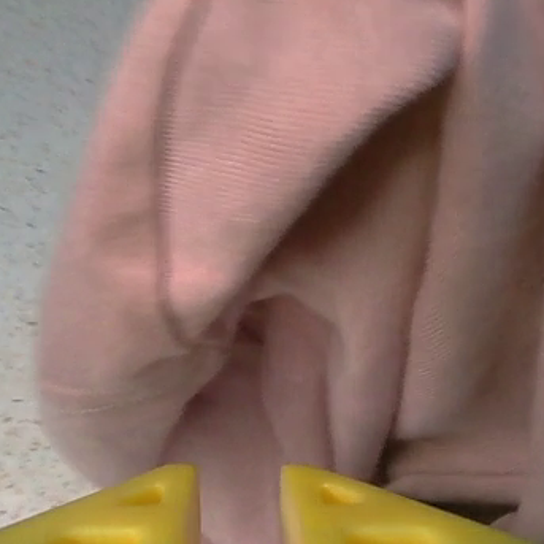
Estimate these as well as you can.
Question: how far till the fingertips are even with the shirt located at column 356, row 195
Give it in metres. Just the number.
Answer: 0.017

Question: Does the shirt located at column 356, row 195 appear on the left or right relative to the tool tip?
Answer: right

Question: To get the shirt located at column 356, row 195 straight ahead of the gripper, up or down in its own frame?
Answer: up

